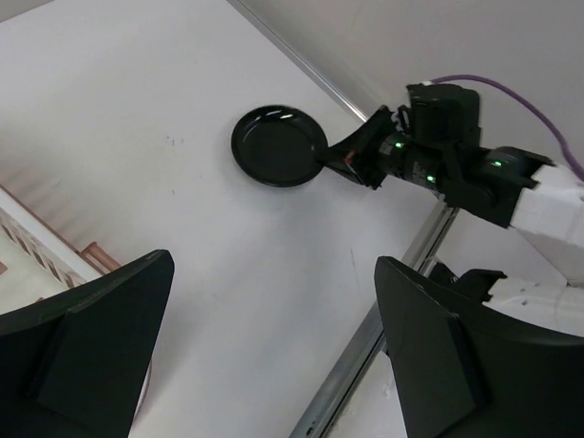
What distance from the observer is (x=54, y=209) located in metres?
0.475

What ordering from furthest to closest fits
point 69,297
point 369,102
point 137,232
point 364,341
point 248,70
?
1. point 369,102
2. point 248,70
3. point 364,341
4. point 137,232
5. point 69,297

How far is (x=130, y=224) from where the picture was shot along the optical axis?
0.503 m

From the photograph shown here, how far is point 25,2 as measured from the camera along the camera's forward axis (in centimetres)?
54.1

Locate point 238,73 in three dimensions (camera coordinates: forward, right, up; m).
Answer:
(0.652, -0.094, 0.255)

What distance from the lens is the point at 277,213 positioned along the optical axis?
0.586 m

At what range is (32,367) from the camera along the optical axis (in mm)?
70

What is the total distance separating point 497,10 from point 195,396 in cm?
65.6

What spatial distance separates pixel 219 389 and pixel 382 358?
0.244m

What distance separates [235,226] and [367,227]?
0.226m

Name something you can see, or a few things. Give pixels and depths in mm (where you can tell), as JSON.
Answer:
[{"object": "pale pink dish rack", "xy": [19, 234]}, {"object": "glossy black plate", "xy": [277, 145], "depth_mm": 611}, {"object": "metal rail", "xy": [363, 339], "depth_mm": 566}]

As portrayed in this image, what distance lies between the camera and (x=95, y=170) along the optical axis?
0.510m

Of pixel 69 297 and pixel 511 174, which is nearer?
pixel 69 297

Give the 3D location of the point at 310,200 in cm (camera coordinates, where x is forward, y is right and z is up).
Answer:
(61.5, 2.9, 3.1)

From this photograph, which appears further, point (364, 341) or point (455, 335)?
point (364, 341)

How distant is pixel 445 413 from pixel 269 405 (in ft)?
1.500

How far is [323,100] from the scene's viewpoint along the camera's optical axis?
70.0cm

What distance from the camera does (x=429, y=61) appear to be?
2.061ft
